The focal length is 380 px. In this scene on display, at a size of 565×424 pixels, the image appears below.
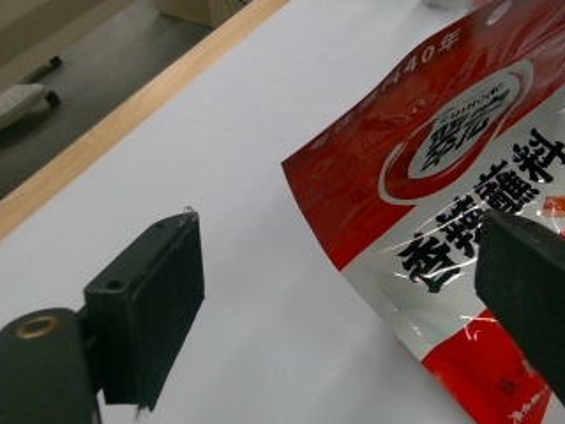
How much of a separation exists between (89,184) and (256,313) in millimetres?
223

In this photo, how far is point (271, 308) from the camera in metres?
0.25

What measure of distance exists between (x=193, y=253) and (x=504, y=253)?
0.07 m

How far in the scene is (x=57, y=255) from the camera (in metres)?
0.33

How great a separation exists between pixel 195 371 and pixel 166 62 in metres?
1.65

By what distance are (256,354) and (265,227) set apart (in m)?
0.09

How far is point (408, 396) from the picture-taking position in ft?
0.66

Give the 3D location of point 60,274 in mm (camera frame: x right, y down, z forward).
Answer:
(-178, 51, 315)

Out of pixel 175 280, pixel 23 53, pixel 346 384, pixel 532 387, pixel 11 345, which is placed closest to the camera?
pixel 11 345

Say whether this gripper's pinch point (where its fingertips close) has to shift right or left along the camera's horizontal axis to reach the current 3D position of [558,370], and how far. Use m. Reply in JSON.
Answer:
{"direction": "right", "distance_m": 0.038}

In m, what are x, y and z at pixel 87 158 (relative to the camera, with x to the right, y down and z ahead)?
(-0.212, -0.059, 0.426)

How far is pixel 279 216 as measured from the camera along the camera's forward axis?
292 mm

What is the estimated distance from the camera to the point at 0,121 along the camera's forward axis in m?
1.53

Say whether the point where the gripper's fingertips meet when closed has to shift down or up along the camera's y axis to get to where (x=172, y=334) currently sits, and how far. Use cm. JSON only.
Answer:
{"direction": "down", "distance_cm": 1.8}

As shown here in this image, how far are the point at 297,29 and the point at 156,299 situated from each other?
1.405 ft

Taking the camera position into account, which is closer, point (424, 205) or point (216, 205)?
point (424, 205)

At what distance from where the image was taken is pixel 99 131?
45.1 cm

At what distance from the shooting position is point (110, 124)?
453mm

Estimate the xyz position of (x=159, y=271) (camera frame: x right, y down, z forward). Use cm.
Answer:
(-2.3, 1.1, 7.5)

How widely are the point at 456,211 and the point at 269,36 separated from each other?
338 mm

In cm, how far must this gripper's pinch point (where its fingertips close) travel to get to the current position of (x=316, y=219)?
4.9

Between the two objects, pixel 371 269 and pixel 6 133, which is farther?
pixel 6 133

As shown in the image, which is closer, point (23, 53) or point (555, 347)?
point (555, 347)

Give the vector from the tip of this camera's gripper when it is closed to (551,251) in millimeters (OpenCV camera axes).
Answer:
(39, 0, -39)

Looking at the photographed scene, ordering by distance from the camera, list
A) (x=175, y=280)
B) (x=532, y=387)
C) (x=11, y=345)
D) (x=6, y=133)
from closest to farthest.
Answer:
(x=11, y=345)
(x=175, y=280)
(x=532, y=387)
(x=6, y=133)

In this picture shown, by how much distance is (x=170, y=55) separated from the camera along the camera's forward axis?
1673 mm

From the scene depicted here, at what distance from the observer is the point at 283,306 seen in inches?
9.86
